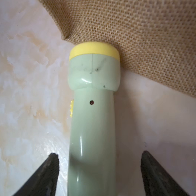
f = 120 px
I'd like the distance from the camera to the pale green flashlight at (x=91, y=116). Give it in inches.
3.6 inches
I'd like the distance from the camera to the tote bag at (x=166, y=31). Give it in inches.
3.2 inches
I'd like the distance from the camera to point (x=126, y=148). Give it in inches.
4.4 inches
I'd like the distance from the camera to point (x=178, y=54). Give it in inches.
3.6 inches
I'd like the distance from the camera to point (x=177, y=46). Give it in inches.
3.4 inches
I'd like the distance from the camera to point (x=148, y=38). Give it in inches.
3.5 inches
